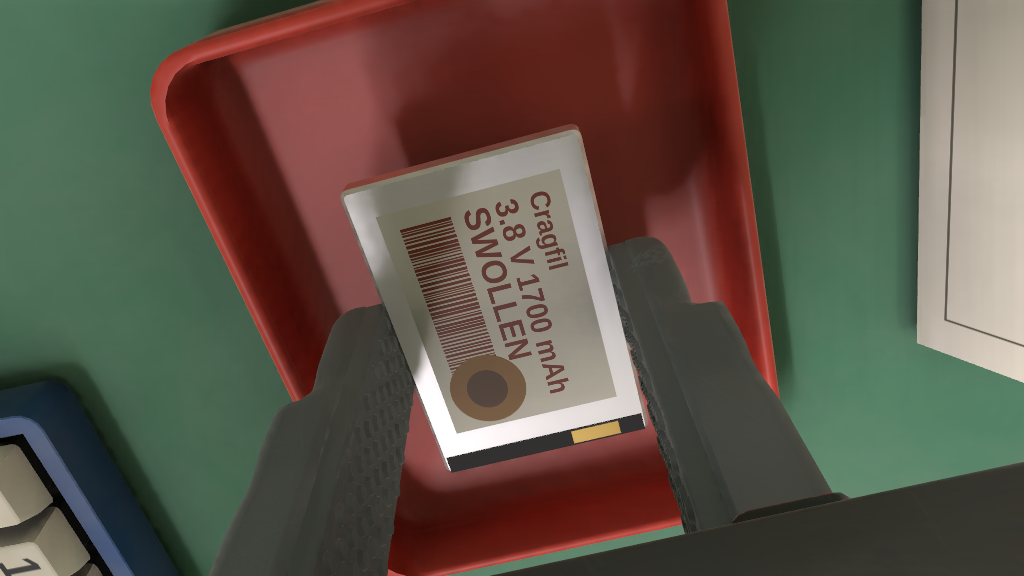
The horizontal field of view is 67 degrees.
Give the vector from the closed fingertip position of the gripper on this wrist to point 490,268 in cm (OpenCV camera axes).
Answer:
(-0.3, -0.9, -0.8)

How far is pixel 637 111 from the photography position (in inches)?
6.23

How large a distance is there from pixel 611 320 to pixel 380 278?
0.147 feet

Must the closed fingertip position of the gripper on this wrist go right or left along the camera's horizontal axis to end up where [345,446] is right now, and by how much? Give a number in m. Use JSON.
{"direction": "left", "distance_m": 0.023}

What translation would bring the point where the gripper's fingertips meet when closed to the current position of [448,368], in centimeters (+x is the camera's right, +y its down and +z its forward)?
(-1.2, 1.0, 0.2)

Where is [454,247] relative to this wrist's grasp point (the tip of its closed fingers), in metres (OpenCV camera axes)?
(-0.010, -0.013, -0.010)

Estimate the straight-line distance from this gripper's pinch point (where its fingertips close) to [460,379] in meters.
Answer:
0.016

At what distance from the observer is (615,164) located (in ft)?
0.536

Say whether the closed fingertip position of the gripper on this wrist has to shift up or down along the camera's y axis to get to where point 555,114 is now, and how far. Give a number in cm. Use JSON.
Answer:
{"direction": "up", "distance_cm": 4.1}

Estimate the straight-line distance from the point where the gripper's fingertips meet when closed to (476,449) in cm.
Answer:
3.1

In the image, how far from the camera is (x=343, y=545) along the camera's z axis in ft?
0.326

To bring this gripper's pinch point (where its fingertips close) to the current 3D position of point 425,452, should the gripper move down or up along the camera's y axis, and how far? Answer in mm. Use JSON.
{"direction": "down", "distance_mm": 36}

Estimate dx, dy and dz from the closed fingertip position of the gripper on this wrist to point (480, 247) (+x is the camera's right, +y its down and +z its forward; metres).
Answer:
(-0.005, -0.013, -0.010)

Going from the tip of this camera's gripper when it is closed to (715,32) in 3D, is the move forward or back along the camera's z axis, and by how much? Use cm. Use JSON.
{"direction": "back", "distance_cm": 2.1}

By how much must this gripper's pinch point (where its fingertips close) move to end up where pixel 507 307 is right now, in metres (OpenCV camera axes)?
(0.000, -0.002, -0.004)

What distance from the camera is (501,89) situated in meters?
0.156

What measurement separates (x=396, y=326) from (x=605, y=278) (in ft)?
0.135

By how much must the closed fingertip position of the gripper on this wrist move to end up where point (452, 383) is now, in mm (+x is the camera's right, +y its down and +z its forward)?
(-11, 13, 3)

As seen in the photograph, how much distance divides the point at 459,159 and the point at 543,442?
0.207ft

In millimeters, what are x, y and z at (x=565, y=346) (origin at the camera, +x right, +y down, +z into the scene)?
(10, 11, 153)
